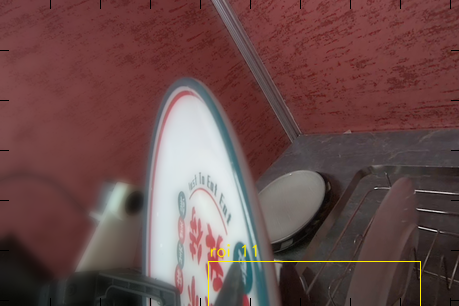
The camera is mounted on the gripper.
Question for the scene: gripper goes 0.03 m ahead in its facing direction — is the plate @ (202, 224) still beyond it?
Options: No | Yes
Yes
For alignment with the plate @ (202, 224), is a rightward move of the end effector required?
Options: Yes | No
No
